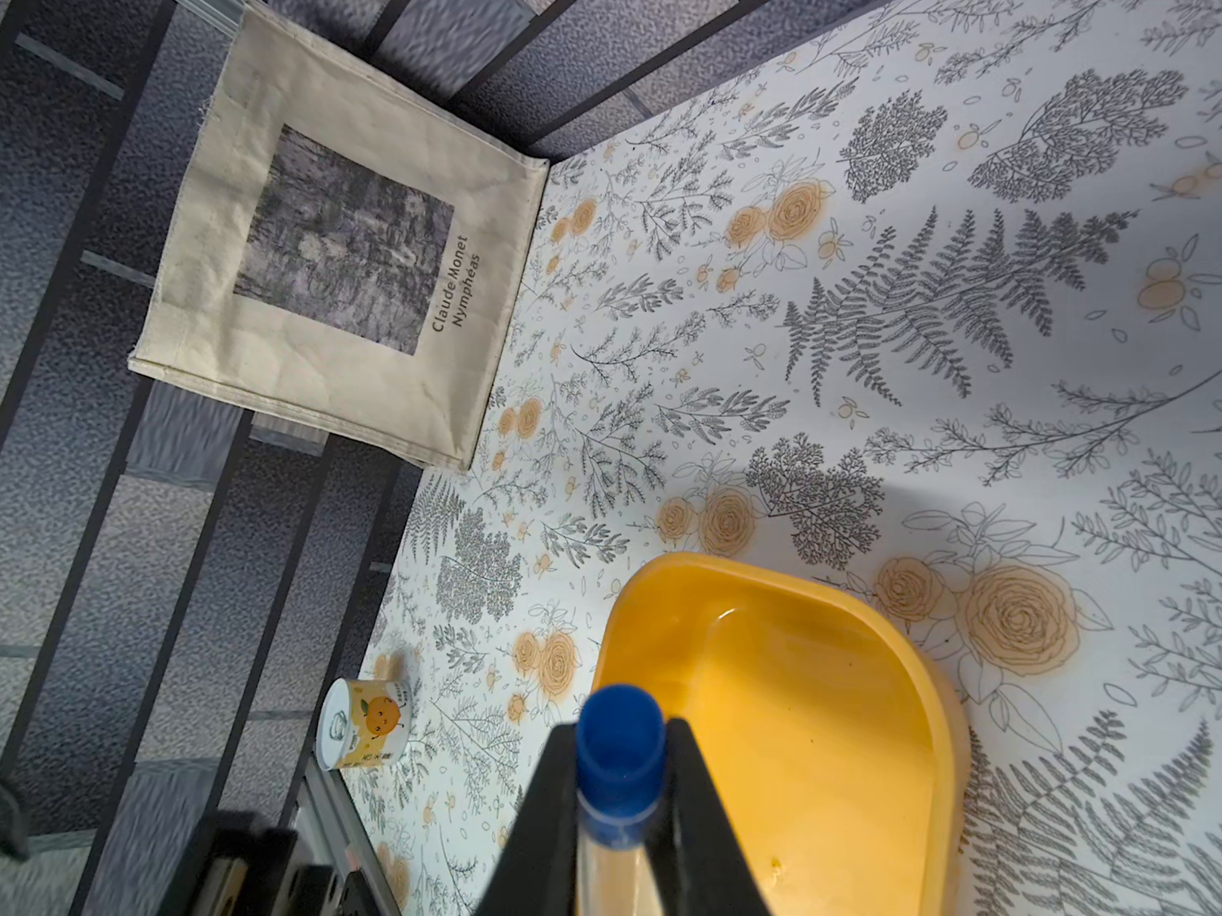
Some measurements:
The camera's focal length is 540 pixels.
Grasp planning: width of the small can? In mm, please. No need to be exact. 86
